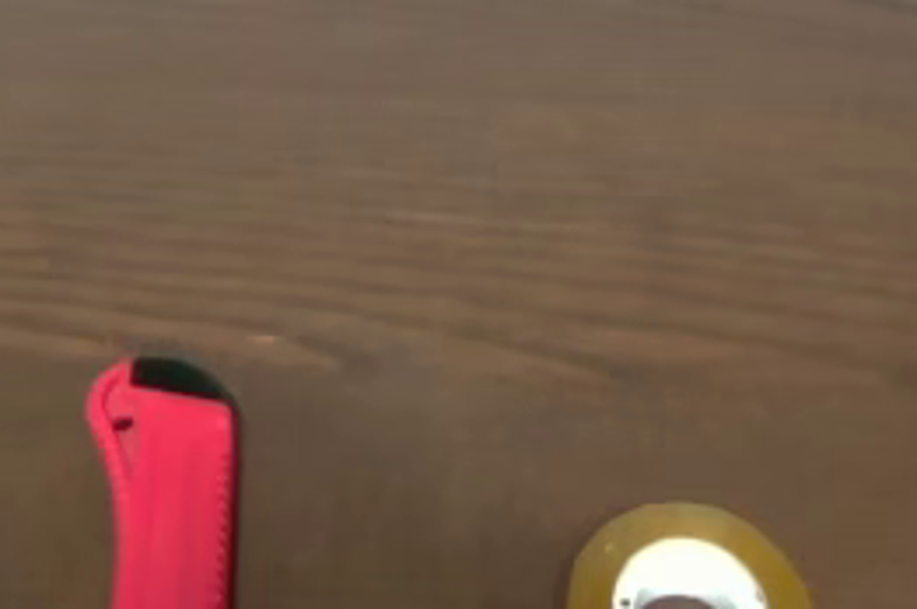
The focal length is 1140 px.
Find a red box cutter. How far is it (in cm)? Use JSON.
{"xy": [159, 411], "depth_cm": 28.8}
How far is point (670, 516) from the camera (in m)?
0.270
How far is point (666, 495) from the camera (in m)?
0.296
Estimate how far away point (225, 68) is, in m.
0.447
